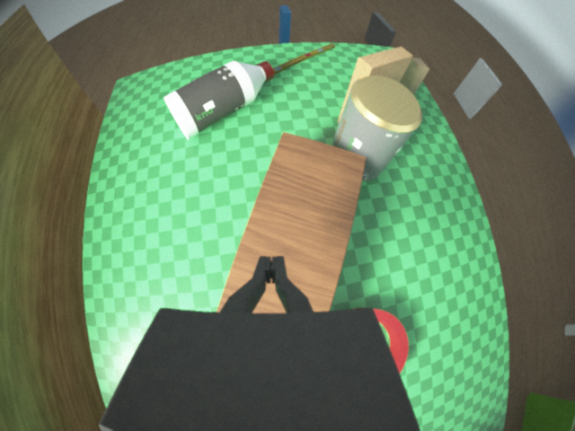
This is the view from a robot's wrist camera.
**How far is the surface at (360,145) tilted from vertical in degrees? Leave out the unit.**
0

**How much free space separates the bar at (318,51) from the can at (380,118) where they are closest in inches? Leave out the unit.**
6

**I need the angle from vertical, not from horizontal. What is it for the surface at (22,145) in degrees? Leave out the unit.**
0

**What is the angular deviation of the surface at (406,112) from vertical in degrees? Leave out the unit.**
90

